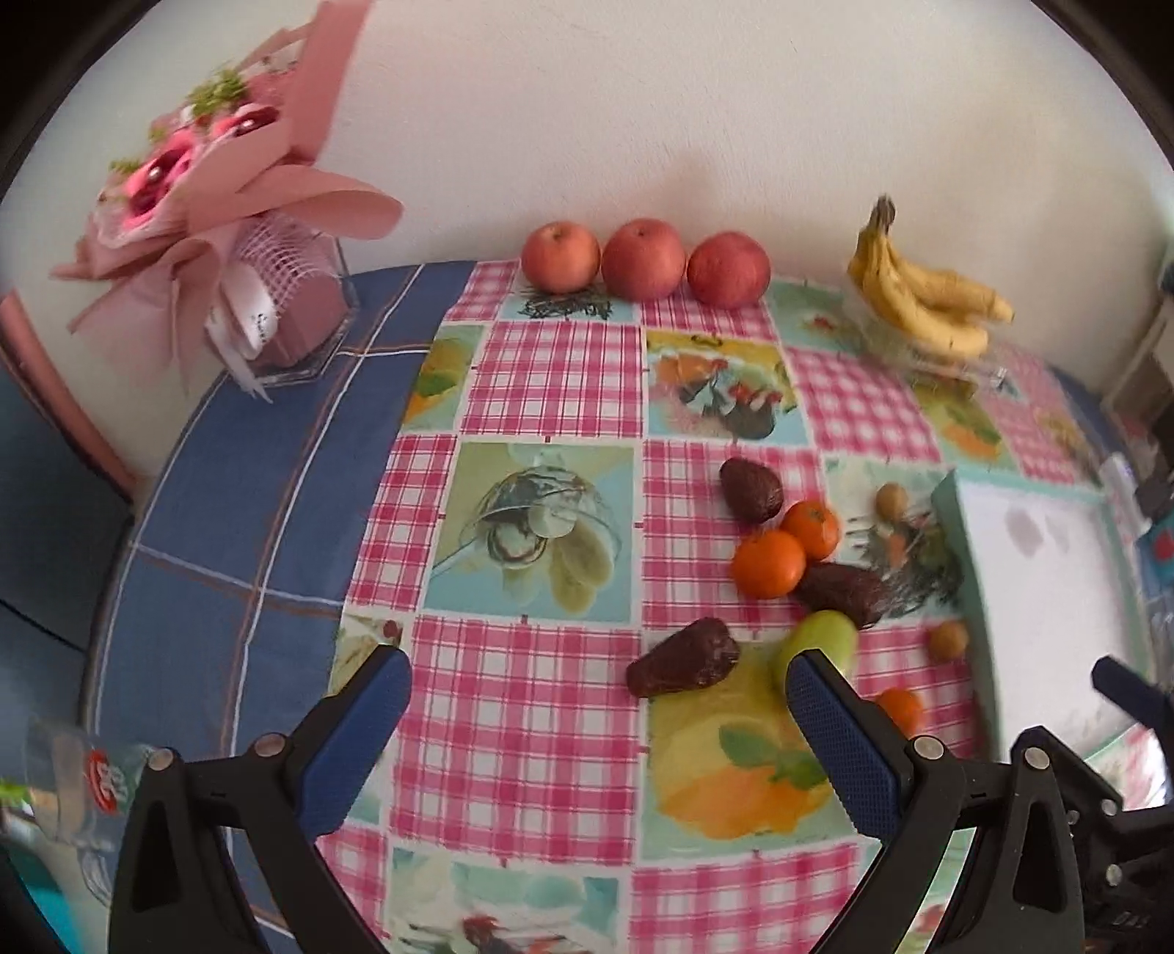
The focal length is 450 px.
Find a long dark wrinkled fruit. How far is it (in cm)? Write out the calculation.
Location: (695, 657)
Endpoints: (633, 695), (731, 636)
Apparent size = √((731 - 633)² + (695 - 636)²) = 114 px
Actual size ≈ 5.3 cm
Distance from the camera = focal length × actual size / apparent size = 450 × 5.3 / 114 = 20.9 cm
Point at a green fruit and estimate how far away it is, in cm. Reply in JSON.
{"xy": [829, 630], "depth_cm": 19.3}
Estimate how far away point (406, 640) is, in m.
0.222
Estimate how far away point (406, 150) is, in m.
0.310
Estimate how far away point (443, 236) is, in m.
0.397
